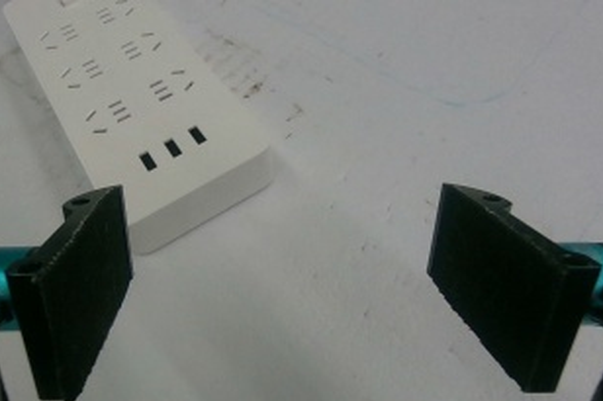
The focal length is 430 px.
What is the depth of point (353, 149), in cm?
23.7
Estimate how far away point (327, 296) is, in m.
0.198
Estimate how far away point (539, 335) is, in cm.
7.7
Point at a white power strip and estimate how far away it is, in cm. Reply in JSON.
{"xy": [167, 139], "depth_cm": 21.5}
